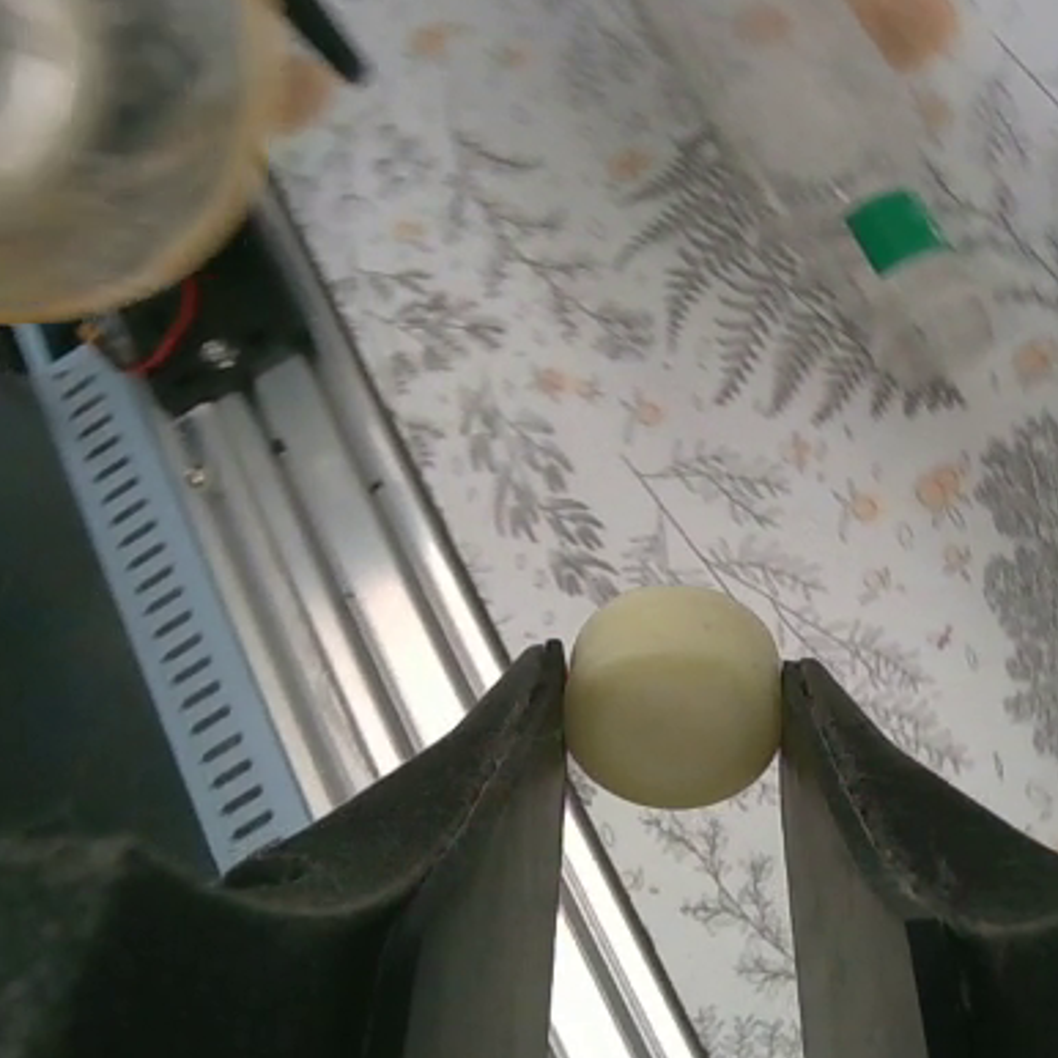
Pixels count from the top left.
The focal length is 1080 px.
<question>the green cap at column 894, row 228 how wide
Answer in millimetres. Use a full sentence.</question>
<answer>Edge to edge, the green cap at column 894, row 228 spans 26 mm.</answer>
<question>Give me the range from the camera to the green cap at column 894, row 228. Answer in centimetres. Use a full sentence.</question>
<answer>From the viewpoint of this photo, the green cap at column 894, row 228 is 35.3 cm away.</answer>
